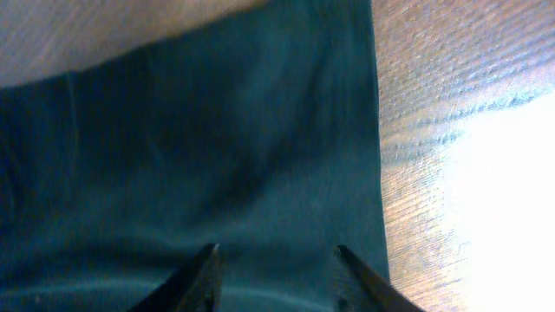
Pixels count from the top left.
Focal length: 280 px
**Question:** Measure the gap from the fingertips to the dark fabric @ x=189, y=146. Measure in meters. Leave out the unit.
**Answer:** 0.107

